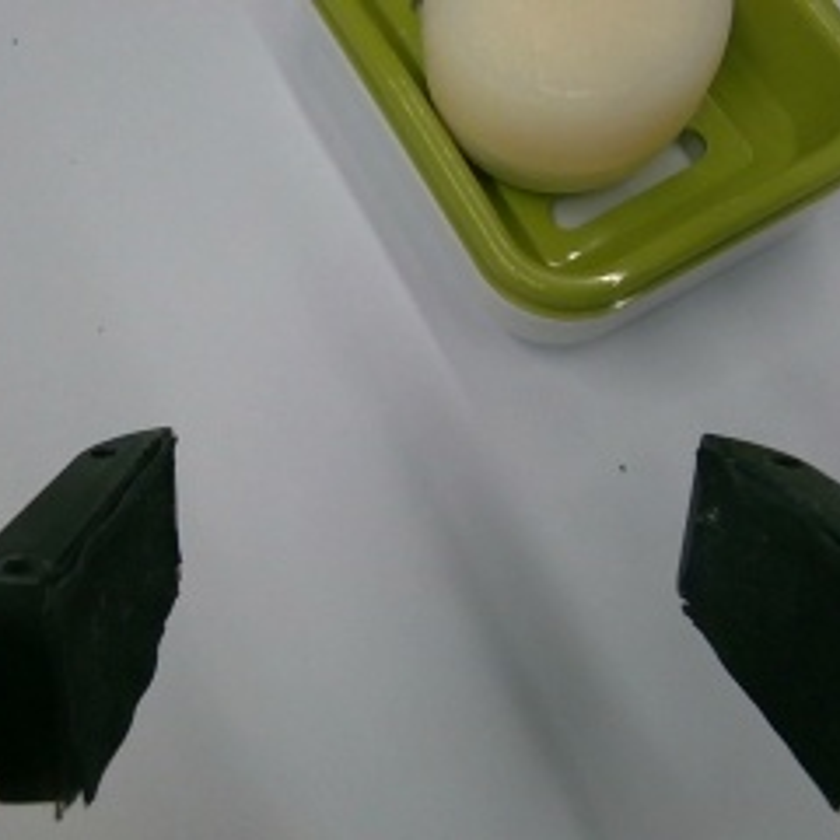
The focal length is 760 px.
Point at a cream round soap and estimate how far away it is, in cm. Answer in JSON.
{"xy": [572, 78], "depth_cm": 15.3}
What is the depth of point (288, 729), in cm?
17.8
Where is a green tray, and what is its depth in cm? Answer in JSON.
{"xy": [785, 124], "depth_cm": 17.4}
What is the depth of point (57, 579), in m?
0.067
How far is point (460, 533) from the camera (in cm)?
18.2
